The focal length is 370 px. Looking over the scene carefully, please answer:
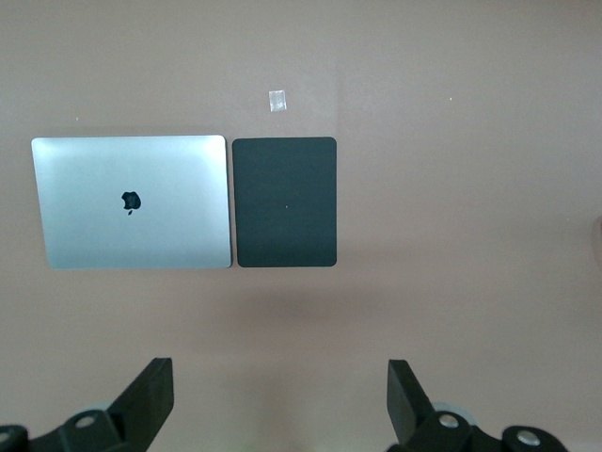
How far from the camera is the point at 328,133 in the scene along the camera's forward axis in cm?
56.5

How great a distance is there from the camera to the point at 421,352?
629 mm

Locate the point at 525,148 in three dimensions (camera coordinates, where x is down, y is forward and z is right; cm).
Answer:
(-12.8, 56.5, 34.6)

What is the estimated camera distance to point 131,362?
2.093 ft

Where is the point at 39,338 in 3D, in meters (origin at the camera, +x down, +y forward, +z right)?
(0.190, 0.632, -0.462)

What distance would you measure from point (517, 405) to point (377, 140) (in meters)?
0.531

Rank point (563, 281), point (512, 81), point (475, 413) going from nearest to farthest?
point (512, 81)
point (563, 281)
point (475, 413)

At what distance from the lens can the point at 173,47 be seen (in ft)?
1.784

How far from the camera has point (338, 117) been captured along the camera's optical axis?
0.560 meters

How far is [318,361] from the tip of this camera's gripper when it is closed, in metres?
0.499

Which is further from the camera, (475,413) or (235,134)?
(475,413)

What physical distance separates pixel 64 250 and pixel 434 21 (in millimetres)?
684

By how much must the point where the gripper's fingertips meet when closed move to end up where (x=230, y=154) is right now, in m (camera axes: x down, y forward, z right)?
(-0.180, 0.407, -0.104)

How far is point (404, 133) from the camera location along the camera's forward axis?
1.848ft

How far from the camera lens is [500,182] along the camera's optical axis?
0.575m

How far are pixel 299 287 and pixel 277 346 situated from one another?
0.113 meters

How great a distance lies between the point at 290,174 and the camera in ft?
1.891

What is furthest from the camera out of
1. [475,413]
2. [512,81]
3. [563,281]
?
[475,413]

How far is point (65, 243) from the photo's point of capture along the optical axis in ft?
1.961

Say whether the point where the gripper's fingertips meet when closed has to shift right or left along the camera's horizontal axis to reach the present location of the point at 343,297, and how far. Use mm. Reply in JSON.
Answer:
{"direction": "right", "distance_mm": 77}

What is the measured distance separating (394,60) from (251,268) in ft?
1.290

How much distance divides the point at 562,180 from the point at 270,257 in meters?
0.483

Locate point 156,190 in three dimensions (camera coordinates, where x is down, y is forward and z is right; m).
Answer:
(-0.063, 0.578, -0.234)

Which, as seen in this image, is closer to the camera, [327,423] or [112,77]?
[112,77]

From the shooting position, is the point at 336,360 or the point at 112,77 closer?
the point at 112,77

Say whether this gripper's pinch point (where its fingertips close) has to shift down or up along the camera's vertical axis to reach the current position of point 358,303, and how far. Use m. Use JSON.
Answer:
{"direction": "down", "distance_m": 0.062}

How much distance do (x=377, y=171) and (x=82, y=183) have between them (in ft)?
1.544
